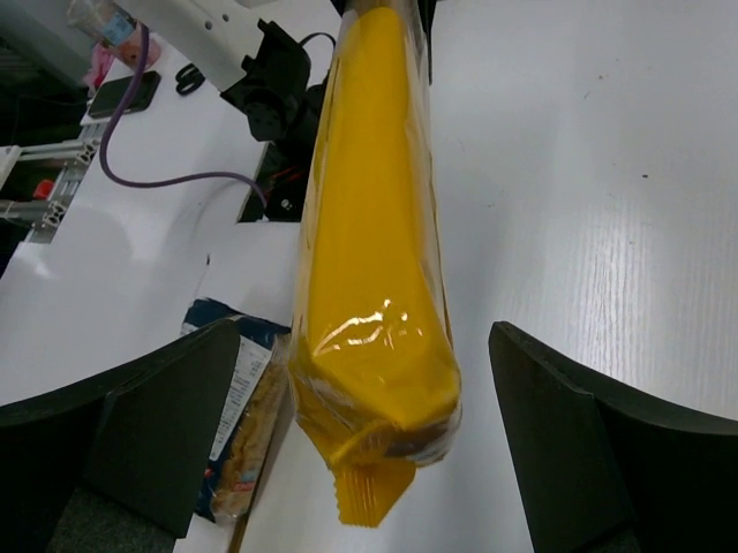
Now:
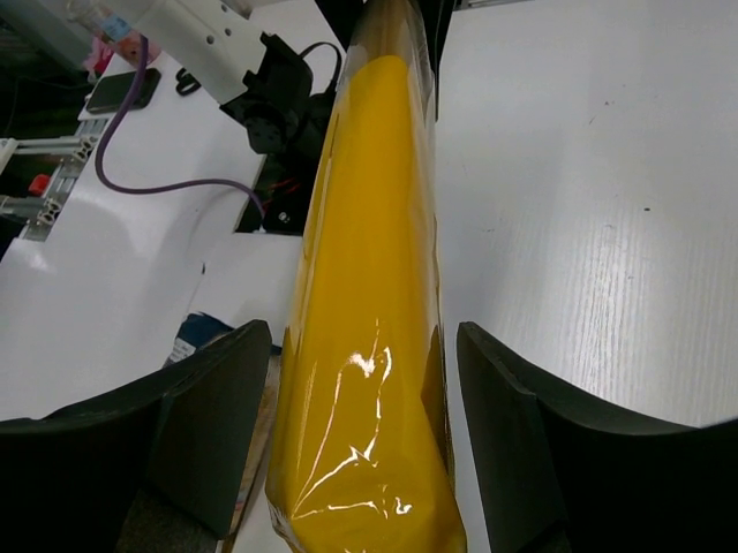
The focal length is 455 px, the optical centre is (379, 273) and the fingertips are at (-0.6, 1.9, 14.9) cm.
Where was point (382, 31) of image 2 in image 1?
out of view
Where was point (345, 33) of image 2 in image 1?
[340, 2]
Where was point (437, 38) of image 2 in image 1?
[427, 7]
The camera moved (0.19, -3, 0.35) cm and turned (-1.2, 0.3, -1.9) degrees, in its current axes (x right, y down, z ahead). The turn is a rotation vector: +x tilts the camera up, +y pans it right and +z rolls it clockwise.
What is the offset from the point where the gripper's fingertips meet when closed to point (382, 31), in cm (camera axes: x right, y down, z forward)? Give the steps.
Match in image 1: out of view, so can't triangulate
Estimated depth ~ 16.9 cm
Right of the camera = (x - centre x) * depth / focal length = (382 - 379) * 16.9 / 455 = 0.1 cm
Down from the camera = (y - centre y) * depth / focal length = (31 - 273) * 16.9 / 455 = -9.0 cm
Offset = (right, down, depth) - fingertips = (0.1, -9.0, 16.9) - (-0.6, 1.9, 14.9) = (0.7, -10.9, 2.0) cm
Is that point where the fingertips would close? no
